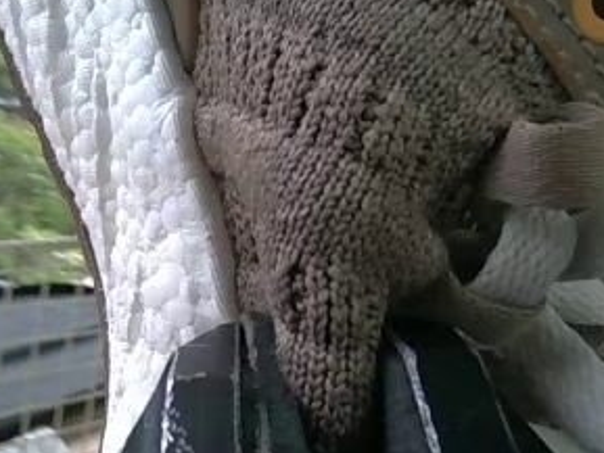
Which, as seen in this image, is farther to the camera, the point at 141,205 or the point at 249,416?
the point at 141,205

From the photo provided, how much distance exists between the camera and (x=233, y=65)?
93mm

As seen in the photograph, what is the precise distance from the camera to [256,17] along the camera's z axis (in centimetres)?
9.1

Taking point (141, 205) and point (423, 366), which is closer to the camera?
point (423, 366)

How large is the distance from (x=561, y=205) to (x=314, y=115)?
0.027 meters

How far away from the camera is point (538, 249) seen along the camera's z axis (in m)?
0.088

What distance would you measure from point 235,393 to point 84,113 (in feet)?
0.204

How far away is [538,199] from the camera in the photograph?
86 millimetres

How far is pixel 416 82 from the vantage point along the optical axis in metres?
0.084

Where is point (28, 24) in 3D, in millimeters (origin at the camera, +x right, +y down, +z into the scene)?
(-43, -32, 128)

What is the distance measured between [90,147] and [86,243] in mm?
23

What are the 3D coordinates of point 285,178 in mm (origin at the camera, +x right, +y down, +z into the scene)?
(-2, -5, 82)

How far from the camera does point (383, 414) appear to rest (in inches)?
3.09

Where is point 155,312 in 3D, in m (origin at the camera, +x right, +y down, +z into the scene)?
(-0.019, 0.011, 0.107)

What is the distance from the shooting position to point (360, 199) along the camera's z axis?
7.9cm

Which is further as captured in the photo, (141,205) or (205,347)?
(141,205)

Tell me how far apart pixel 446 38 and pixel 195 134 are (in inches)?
1.22

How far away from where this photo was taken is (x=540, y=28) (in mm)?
89

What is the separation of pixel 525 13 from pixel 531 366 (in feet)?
0.123

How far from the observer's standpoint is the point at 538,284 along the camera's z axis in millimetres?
89

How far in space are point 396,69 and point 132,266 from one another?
48 millimetres
